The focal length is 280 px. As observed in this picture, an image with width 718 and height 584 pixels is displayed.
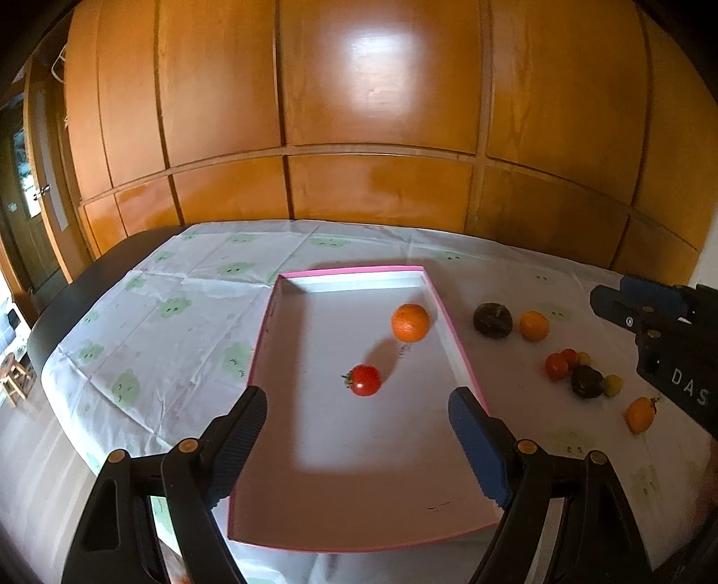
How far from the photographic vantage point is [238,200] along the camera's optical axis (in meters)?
0.575

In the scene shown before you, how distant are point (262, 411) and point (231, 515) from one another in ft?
0.332

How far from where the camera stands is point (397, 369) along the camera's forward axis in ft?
0.832

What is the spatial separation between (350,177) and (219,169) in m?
0.325

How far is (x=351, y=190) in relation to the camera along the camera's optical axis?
0.508 metres

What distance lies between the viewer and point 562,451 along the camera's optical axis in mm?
177

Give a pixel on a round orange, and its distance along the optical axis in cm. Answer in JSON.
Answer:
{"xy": [410, 322], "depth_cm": 26.0}

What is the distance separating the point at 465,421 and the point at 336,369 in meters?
0.173

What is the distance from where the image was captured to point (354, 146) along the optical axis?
45.0cm

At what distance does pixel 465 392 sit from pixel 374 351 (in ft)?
0.554

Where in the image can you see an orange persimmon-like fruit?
(641, 415)

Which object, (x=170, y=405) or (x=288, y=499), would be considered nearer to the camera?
(x=288, y=499)

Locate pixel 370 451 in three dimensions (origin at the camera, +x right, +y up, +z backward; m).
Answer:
(0.010, -0.106, -0.193)

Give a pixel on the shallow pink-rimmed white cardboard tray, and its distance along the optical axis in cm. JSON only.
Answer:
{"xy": [264, 341], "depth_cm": 26.2}

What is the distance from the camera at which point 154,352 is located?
27.6cm

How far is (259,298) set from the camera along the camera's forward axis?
34.8 cm

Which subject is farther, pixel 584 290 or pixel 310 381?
pixel 584 290

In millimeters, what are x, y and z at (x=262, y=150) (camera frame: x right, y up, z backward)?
(-202, 346, -489)

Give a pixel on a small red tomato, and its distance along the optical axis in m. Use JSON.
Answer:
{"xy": [365, 379], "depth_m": 0.221}

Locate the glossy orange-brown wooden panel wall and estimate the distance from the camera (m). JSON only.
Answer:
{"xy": [377, 116], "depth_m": 0.401}

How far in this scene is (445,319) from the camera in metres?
0.268

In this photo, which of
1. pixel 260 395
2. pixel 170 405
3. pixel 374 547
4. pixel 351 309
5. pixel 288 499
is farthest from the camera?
pixel 351 309
